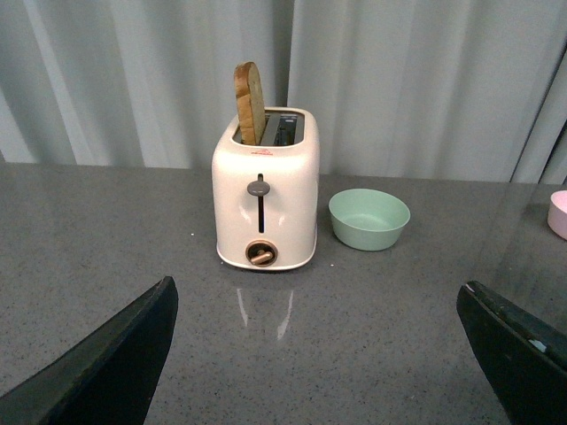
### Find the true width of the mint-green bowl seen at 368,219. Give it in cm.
11.4 centimeters

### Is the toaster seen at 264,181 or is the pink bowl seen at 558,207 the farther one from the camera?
the pink bowl

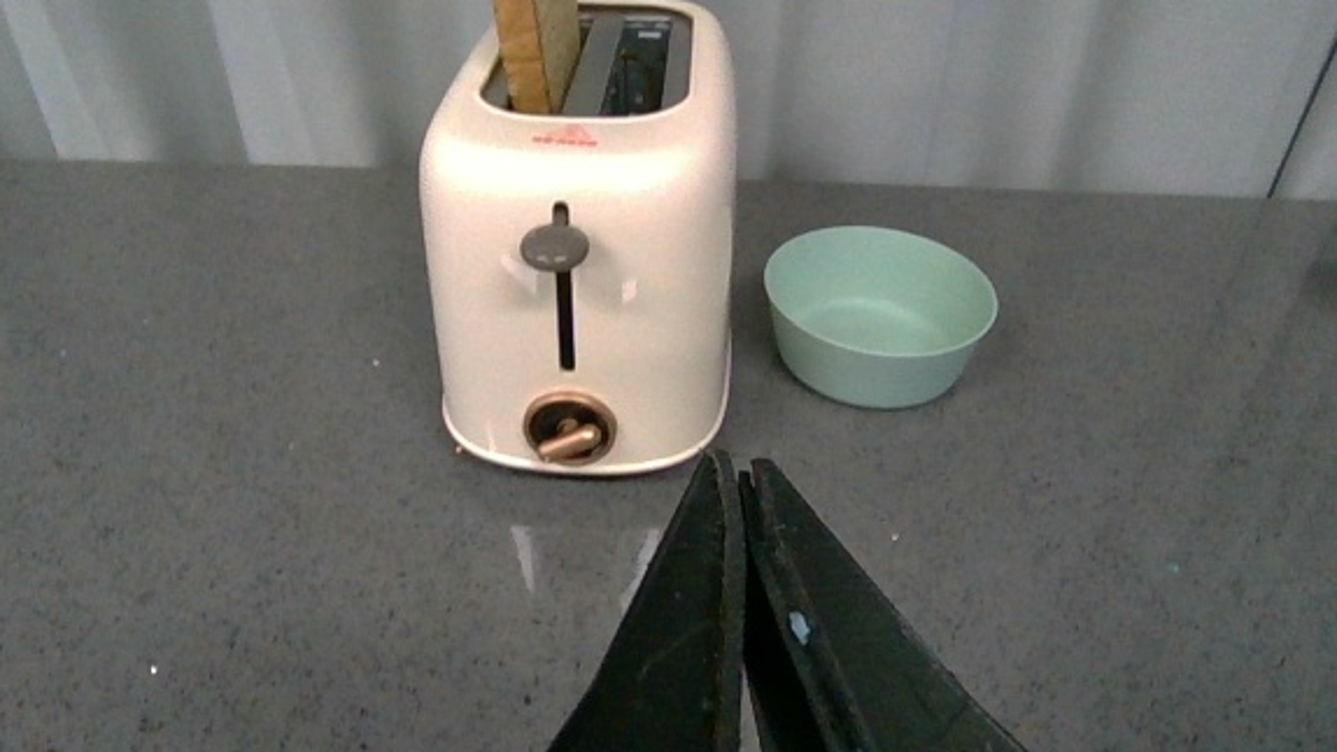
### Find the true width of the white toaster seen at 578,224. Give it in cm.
12.0 centimeters

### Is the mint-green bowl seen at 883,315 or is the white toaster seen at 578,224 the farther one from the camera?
the mint-green bowl

